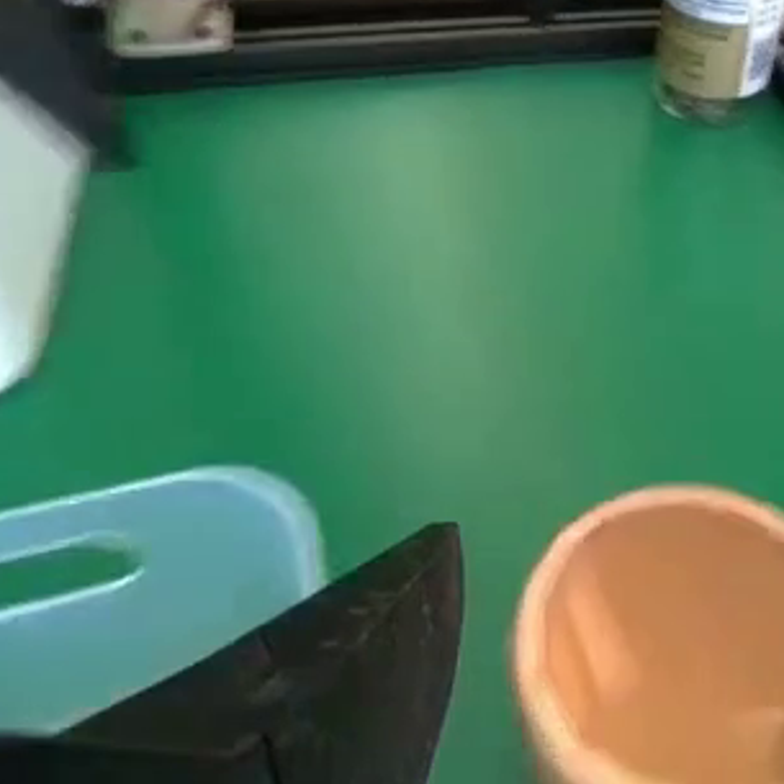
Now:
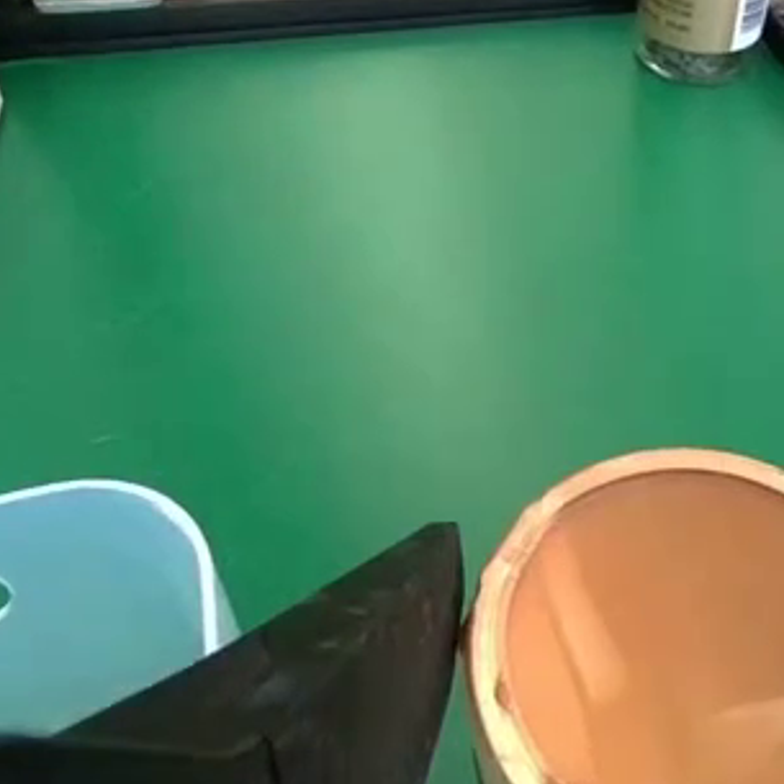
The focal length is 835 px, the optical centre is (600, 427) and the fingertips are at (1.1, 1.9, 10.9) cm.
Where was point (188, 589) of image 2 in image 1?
[284, 563]
